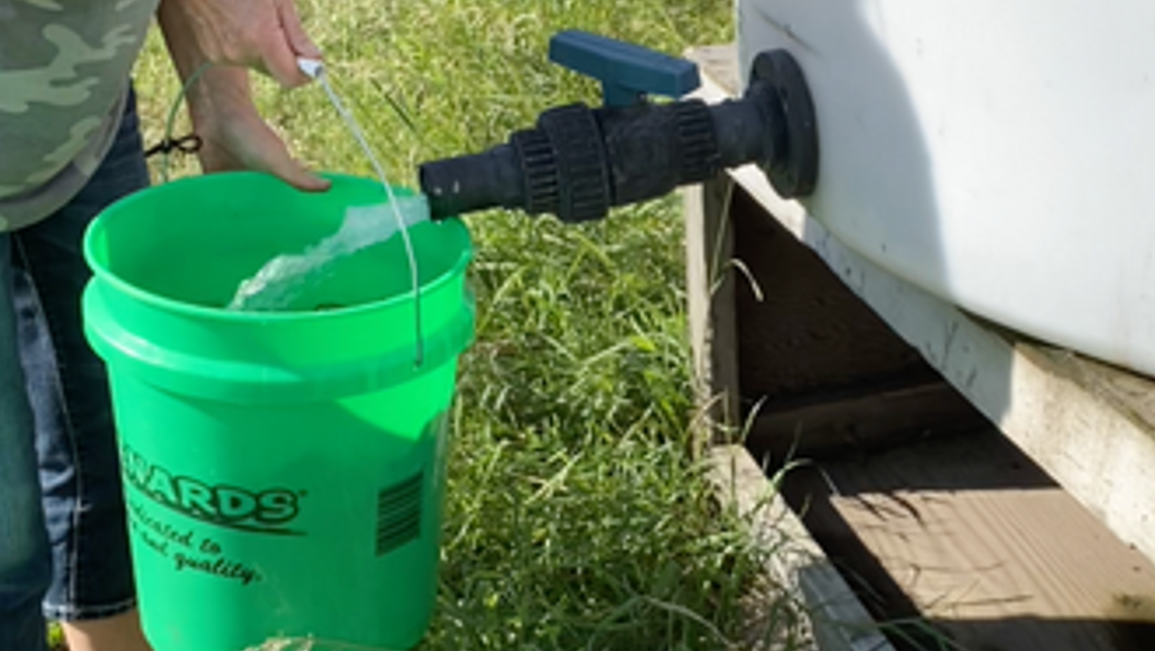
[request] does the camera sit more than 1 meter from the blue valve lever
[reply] Yep.
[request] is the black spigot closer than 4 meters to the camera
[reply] Yep.
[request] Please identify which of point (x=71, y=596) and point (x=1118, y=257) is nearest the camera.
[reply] Point (x=1118, y=257).
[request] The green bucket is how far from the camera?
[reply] 2.10 meters.
